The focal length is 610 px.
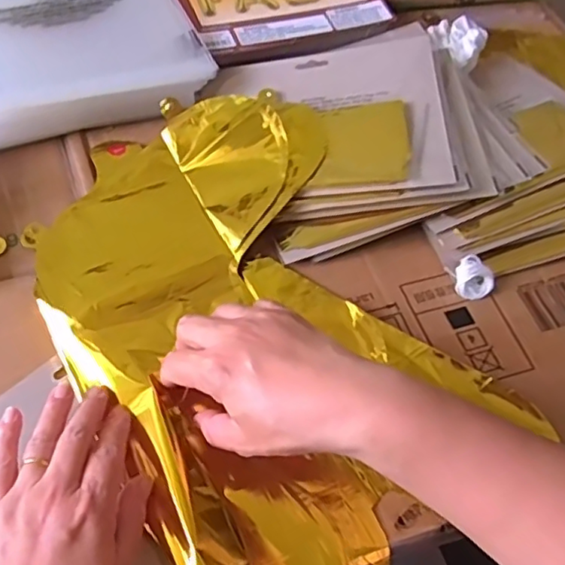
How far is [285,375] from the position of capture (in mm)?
323

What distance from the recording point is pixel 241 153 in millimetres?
489

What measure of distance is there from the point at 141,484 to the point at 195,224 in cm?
21.0

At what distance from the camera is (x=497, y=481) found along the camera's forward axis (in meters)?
0.31

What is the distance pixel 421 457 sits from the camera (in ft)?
1.01

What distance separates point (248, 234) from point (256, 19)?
0.848 feet

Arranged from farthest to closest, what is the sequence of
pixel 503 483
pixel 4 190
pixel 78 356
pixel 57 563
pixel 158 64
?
1. pixel 158 64
2. pixel 4 190
3. pixel 78 356
4. pixel 503 483
5. pixel 57 563

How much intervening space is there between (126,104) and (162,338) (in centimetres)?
21.3

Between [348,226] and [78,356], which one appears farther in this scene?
[348,226]

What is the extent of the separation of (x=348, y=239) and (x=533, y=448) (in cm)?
21.8

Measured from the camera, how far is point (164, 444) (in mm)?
365

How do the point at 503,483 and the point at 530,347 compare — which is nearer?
the point at 503,483

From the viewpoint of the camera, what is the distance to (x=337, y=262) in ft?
1.59

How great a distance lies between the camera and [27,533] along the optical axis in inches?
11.28

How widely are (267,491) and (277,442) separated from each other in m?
0.07

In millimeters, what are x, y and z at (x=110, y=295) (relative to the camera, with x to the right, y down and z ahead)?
(-124, 9, 426)

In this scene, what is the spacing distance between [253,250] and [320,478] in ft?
0.59

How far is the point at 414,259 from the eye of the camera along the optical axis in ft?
1.64

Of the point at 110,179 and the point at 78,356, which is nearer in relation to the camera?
the point at 78,356

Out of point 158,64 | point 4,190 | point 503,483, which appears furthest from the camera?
point 158,64

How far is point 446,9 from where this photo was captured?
0.69 meters

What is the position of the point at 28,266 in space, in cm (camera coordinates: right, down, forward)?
(-18.8, -1.2, 42.9)

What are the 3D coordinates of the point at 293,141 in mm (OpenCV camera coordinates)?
(5, -110, 506)
